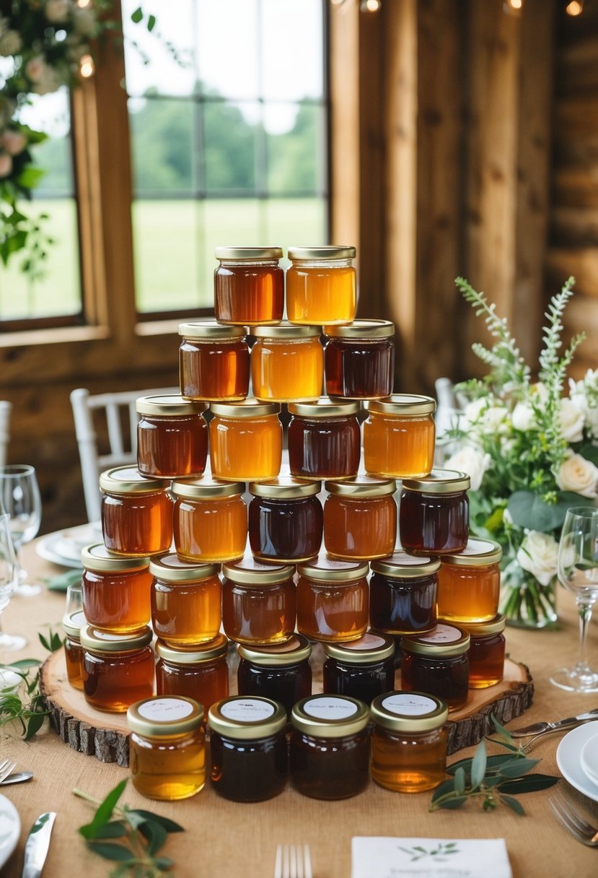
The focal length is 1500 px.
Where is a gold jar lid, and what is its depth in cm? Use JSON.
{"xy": [247, 718], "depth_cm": 109.4}
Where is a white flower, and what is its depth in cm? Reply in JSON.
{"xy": [539, 556], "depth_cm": 135.4}
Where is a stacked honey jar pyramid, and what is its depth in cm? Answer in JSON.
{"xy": [288, 554], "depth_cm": 118.9}
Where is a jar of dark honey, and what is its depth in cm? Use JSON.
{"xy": [248, 748], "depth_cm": 109.0}
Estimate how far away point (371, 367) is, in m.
1.218
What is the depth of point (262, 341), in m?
1.213
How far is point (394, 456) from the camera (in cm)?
122.4
